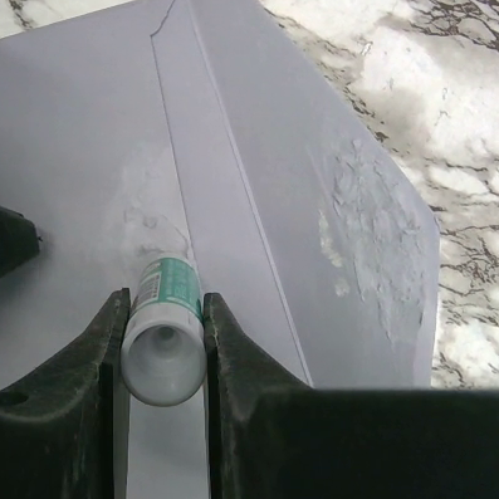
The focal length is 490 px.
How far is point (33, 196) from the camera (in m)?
0.178
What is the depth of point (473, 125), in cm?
19.1
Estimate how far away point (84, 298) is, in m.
0.179
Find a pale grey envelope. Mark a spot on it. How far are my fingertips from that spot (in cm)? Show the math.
Where the fingertips would meet: at (174, 305), depth ≈ 14.9 cm
Pale grey envelope: at (162, 121), depth ≈ 18.2 cm
Forward = object depth - fingertip depth = 18.2 - 14.9 = 3.3 cm
Right of the fingertips ≈ -0.6 cm
Down from the fingertips ≈ -6.4 cm
Total distance = √(forward² + right² + down²) = √(3.3² + (-0.6)² + (-6.4)²) = 7.2 cm
